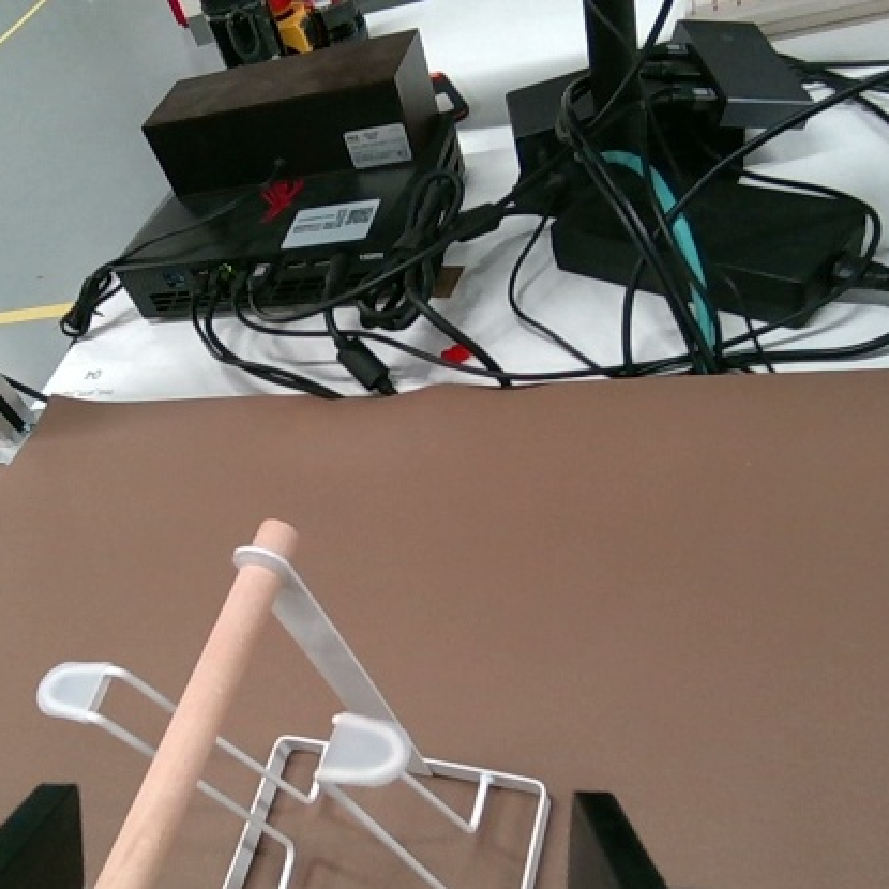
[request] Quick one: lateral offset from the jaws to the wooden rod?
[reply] Left 3.5 cm
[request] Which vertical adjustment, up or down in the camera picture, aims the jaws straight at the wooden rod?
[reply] Up
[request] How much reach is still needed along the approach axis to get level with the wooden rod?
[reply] 7.1 cm
